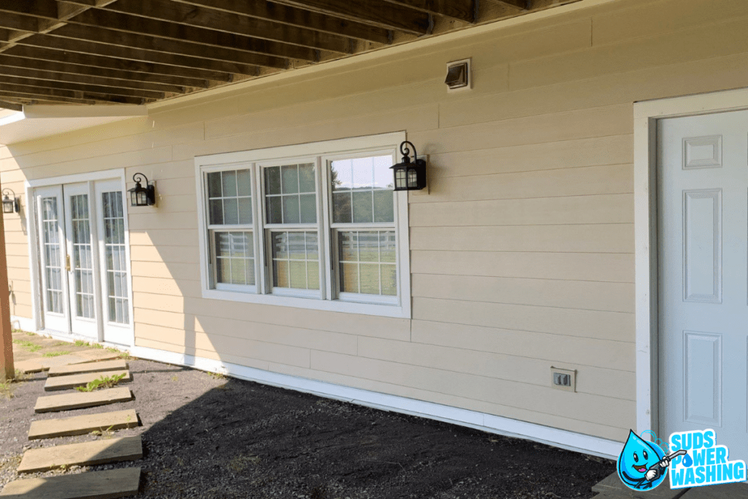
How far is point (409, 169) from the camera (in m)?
4.277
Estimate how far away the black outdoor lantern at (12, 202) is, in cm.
870.3
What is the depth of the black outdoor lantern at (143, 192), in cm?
642.2
